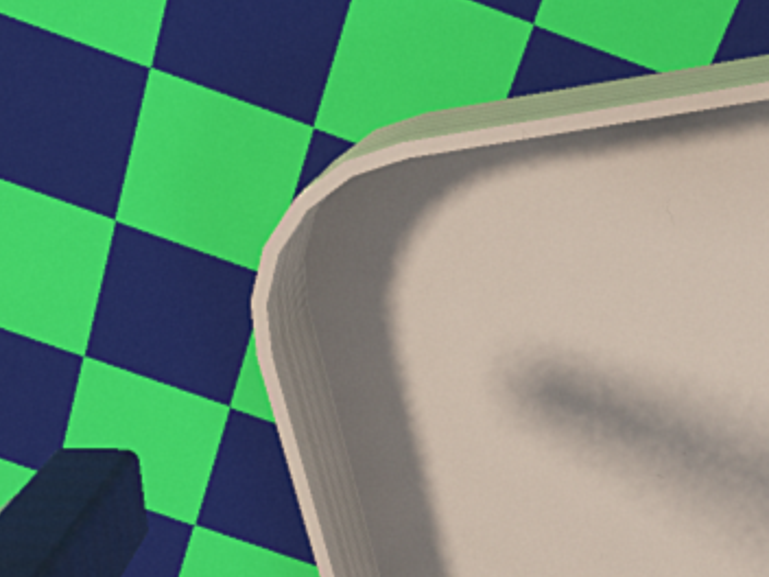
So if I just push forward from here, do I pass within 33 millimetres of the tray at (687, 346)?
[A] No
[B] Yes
[B]

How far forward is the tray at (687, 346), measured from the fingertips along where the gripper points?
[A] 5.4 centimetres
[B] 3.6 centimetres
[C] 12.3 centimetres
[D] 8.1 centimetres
[A]

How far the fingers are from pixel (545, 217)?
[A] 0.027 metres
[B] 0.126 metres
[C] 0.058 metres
[C]

